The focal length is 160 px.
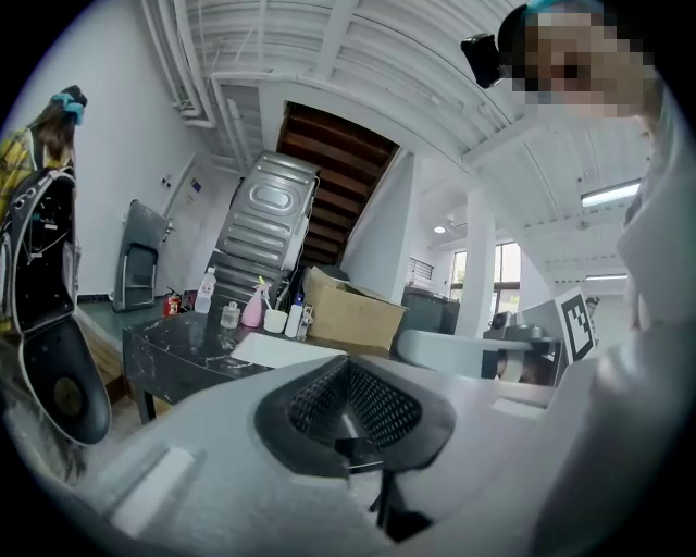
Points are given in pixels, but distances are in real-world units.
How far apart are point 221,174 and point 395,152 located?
304.4 centimetres

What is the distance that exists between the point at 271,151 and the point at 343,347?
146.7cm

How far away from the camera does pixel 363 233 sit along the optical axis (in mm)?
2279

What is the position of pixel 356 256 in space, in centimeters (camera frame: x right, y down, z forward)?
(11.3, -28.6, 230.4)

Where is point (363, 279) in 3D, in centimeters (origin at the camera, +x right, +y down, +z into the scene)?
(17.6, 3.1, 183.7)

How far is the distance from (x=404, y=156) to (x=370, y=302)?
1.810 m

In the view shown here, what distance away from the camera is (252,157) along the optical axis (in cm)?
192.9

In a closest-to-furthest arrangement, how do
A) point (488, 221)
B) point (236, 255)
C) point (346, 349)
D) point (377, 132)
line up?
point (346, 349) < point (236, 255) < point (377, 132) < point (488, 221)

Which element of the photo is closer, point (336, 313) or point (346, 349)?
point (346, 349)

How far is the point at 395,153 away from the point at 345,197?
0.861 m

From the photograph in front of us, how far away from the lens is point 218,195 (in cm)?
245.9

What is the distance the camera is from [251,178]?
38.65 inches

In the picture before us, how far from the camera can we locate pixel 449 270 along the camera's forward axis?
3380 mm

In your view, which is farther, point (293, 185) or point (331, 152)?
point (331, 152)

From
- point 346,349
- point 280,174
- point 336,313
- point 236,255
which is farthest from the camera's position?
point 280,174

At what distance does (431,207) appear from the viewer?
7.647 ft

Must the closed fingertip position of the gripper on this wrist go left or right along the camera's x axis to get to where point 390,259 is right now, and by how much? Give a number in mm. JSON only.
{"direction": "right", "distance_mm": 368}

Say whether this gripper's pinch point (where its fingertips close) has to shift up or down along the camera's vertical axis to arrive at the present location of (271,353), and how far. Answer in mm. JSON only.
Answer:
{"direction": "down", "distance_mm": 205}

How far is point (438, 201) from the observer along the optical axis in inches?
84.00

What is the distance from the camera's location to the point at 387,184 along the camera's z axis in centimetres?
190.3

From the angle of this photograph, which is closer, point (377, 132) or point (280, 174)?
point (280, 174)

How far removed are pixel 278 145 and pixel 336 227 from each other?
4.640 feet

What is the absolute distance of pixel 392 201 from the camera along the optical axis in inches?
66.08

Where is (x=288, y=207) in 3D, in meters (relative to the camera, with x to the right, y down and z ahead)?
(-0.421, -0.489, 1.070)

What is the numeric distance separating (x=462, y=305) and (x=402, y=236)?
0.970 m

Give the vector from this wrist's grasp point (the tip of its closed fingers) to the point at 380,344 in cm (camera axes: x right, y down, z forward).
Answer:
(18.9, 37.0, 85.1)

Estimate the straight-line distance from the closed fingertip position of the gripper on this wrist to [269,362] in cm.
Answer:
44.0
